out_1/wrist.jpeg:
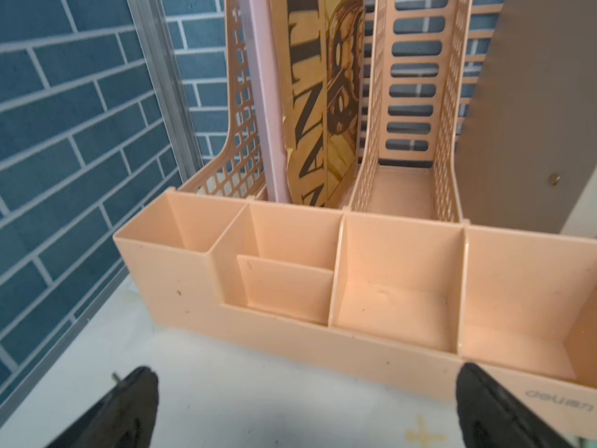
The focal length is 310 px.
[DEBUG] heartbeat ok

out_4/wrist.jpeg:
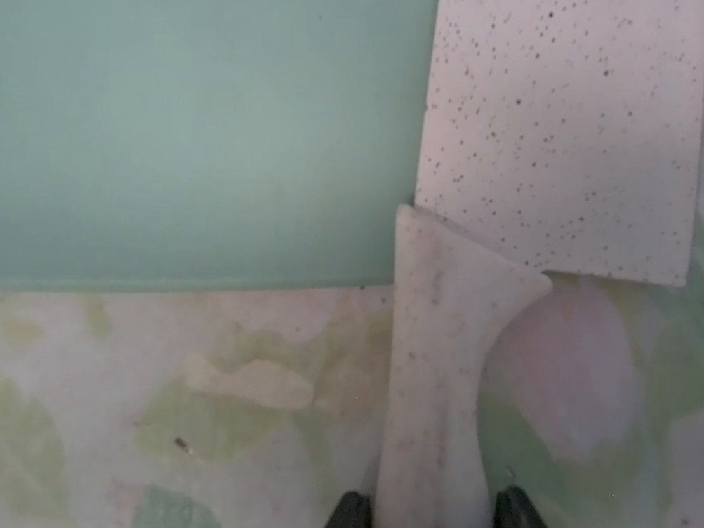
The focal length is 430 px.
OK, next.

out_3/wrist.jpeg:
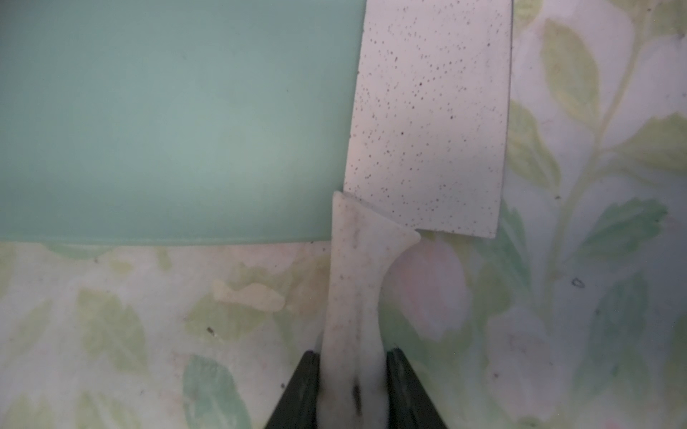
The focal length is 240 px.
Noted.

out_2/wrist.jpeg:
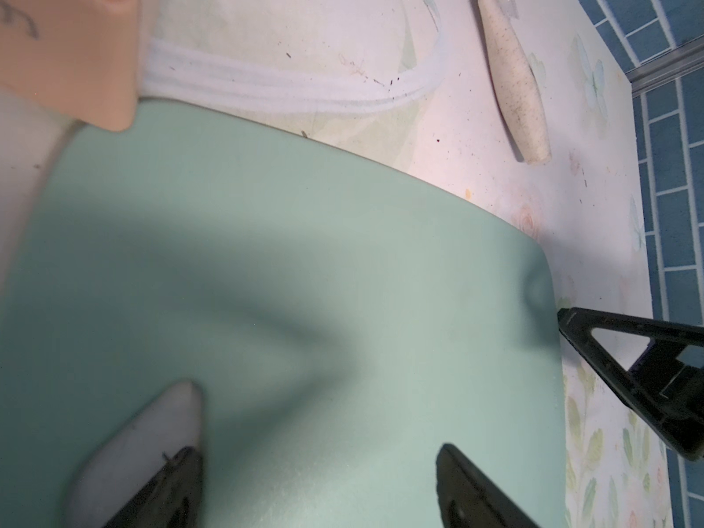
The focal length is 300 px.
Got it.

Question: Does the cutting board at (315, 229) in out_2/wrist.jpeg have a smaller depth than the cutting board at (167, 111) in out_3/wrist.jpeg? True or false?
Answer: False.

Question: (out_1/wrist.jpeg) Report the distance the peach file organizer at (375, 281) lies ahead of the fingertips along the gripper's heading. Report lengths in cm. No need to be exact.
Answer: About 13 cm.

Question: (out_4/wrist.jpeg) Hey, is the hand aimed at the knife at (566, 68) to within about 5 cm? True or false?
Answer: False.

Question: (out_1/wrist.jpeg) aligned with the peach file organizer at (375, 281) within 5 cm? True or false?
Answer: False.

